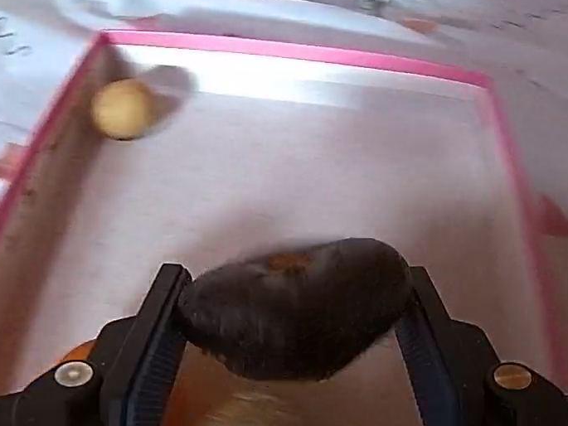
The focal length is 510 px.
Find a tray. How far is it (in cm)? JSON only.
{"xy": [274, 142], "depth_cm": 22.2}
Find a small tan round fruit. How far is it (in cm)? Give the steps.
Pixel: (122, 108)
Endpoints: (122, 79), (122, 139)
Size in pixels = 139 − 79 = 60 px
Actual size ≈ 2.5 cm
Depth = focal length × actual size ÷ size in pixels = 510 × 2.5 ÷ 60 = 21.2 cm
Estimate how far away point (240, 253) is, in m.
0.183
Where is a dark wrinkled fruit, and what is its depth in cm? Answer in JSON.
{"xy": [297, 314], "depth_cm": 9.2}
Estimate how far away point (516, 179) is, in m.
0.189
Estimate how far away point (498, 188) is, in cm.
20.3
